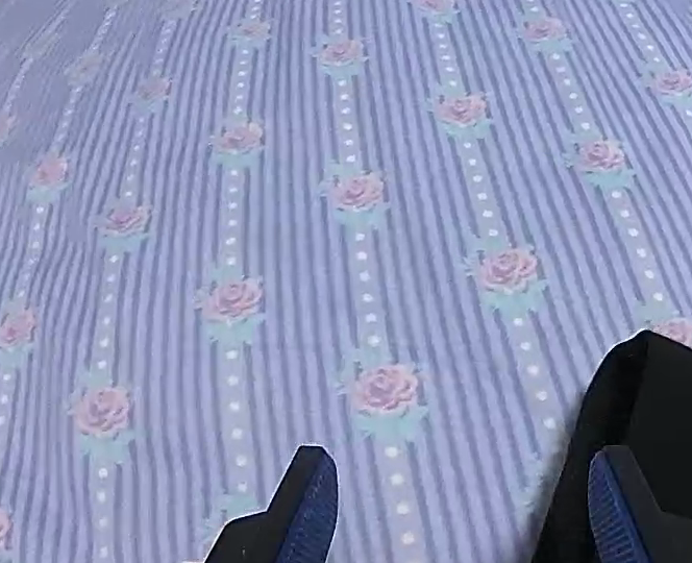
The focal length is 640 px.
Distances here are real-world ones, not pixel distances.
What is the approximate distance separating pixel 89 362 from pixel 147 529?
73 mm

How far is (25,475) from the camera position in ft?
0.701

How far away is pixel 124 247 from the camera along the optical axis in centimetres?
26.7

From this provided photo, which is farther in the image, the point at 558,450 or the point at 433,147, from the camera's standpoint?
the point at 433,147

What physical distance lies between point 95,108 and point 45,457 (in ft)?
0.652

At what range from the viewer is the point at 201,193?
10.91 inches

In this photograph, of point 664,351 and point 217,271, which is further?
point 217,271

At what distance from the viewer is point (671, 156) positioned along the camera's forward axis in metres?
0.245

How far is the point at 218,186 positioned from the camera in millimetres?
278

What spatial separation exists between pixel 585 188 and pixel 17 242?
0.260 m

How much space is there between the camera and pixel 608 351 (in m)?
0.201

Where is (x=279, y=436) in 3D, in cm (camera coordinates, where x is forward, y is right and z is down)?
(20.6, -2.3, 5.0)

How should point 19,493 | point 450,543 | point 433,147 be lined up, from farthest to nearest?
point 433,147 → point 19,493 → point 450,543

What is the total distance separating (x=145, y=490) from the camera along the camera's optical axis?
203 millimetres

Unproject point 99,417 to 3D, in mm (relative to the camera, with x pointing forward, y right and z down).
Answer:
(222, -92, 48)

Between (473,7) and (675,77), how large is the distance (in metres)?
0.118

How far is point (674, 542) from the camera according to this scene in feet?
0.257

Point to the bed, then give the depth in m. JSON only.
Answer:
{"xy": [470, 60], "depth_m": 0.300}
